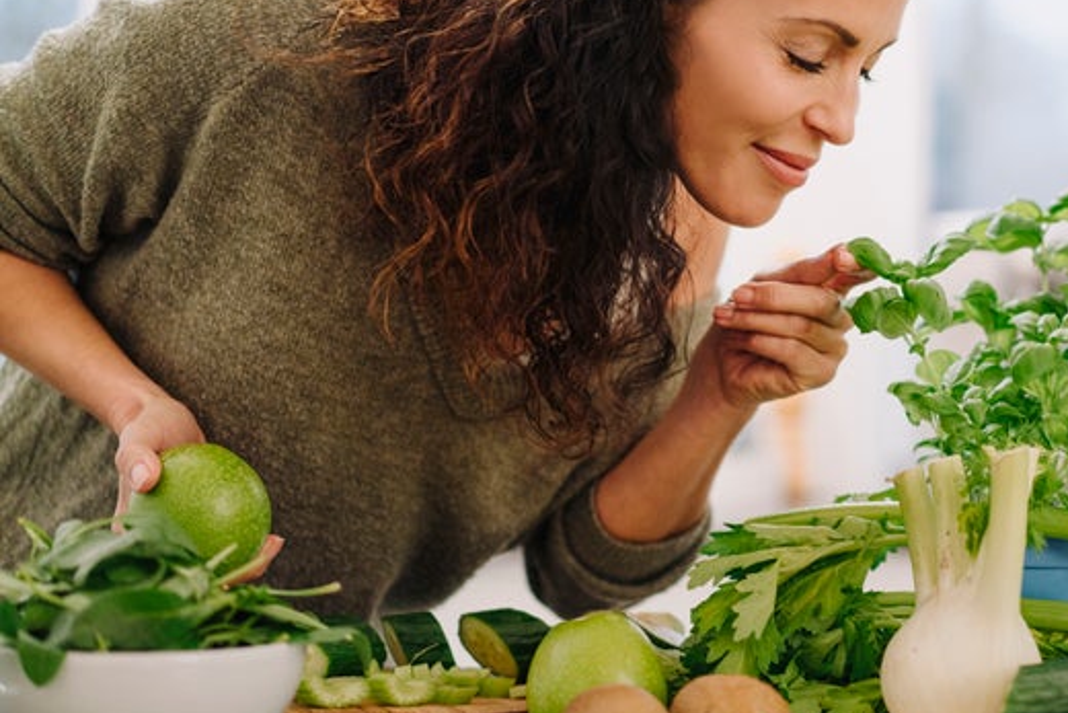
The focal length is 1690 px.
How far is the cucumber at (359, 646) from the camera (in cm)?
116.3
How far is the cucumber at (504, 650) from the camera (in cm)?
120.1
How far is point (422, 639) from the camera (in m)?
1.231
